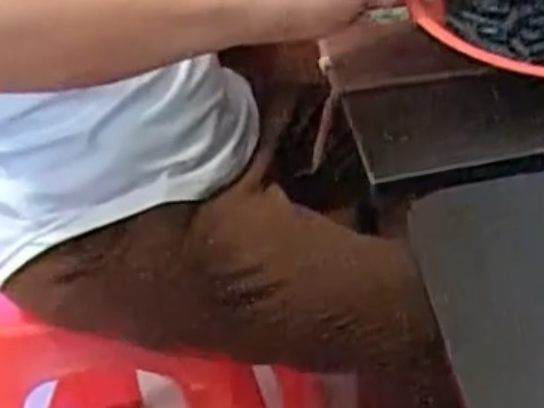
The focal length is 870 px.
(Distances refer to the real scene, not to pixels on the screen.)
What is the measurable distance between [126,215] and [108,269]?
0.191 feet

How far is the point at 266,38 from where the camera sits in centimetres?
51.0

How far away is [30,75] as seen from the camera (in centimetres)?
52.3

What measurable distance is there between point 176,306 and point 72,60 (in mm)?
374

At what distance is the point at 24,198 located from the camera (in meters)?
0.797

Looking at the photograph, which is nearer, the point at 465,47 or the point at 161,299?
the point at 465,47

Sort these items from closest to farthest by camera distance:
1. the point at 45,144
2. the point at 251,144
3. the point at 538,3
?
the point at 538,3
the point at 45,144
the point at 251,144

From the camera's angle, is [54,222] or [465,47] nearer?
[465,47]

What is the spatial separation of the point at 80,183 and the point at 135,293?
0.116 meters

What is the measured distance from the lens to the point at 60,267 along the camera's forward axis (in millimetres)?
833

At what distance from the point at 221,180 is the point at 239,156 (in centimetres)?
4.3

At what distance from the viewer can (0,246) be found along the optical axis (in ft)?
2.705

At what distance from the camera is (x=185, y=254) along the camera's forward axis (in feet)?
2.655

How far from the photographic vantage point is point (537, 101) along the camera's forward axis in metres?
0.507

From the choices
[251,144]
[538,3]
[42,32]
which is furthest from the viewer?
[251,144]

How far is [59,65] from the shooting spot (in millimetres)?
513

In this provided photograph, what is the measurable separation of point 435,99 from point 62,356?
1.682ft

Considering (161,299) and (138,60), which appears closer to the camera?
(138,60)

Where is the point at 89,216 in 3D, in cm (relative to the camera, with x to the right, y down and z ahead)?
(-15.8, 1.0, 80.0)

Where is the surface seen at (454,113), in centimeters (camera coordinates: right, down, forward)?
(11.6, -5.8, 54.5)

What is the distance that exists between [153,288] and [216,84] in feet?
0.706

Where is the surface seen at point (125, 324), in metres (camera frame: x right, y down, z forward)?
(-0.136, 0.113, 0.861)

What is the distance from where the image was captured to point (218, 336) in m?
0.857
